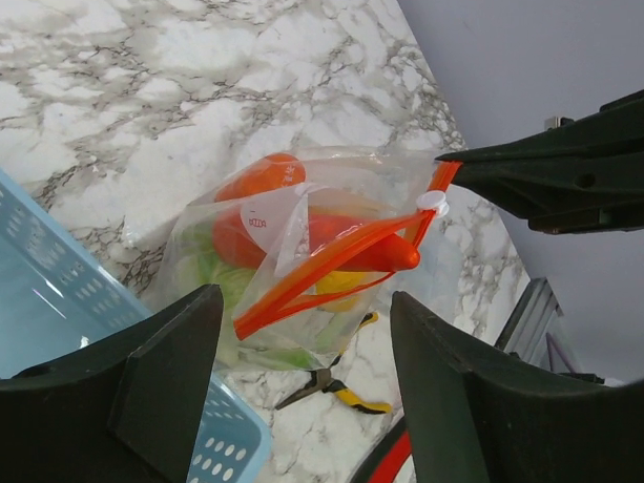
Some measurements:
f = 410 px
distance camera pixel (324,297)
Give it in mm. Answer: 202 millimetres
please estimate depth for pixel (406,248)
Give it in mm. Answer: 190 millimetres
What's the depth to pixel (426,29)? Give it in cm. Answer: 72.4 centimetres
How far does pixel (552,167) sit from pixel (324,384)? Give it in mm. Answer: 297 millimetres
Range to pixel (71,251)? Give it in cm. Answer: 24.1 centimetres
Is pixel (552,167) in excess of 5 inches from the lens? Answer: Yes
